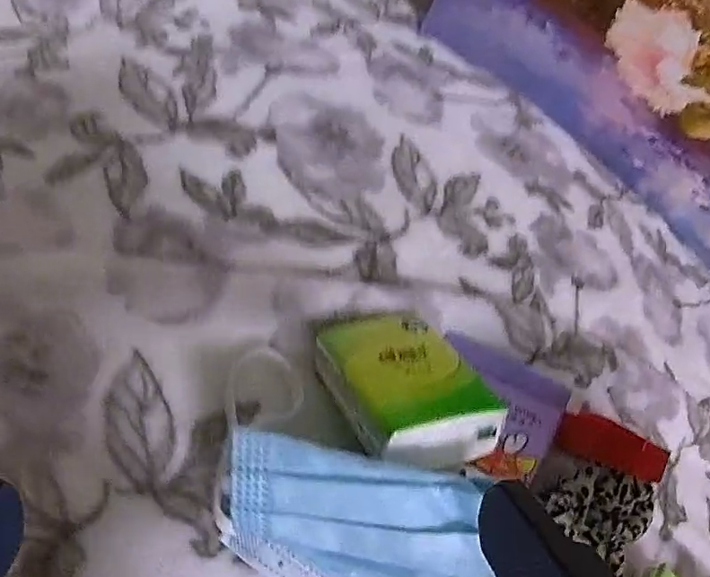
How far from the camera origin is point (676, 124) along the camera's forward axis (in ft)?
1.091

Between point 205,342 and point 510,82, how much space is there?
29.7cm

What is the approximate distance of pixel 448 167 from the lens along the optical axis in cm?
30.5

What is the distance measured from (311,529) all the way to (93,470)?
7.9 cm

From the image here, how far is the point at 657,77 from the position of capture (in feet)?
1.053

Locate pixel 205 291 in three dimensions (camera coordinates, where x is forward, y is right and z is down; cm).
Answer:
(21.2, -5.9, 0.1)

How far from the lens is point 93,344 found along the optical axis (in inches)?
7.33

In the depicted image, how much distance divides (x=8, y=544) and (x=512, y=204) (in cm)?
29.5

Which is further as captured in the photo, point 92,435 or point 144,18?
point 144,18

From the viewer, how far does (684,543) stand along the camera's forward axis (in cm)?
24.6

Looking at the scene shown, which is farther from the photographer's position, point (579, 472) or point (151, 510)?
point (579, 472)

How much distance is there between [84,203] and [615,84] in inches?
13.51

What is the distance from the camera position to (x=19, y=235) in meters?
0.195

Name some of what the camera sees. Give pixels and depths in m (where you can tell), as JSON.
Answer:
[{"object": "green tissue pack", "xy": [398, 385], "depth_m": 0.183}, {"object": "leopard-print scrunchie", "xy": [599, 504], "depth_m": 0.206}, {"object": "purple packet", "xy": [519, 406]}, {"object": "blue face mask", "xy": [354, 550], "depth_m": 0.149}]

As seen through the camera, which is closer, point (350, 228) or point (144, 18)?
point (350, 228)

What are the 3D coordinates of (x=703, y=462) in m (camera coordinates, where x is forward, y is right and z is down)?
(0.277, 0.220, 0.098)

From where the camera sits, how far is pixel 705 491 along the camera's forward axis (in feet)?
0.882

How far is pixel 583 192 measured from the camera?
347 mm
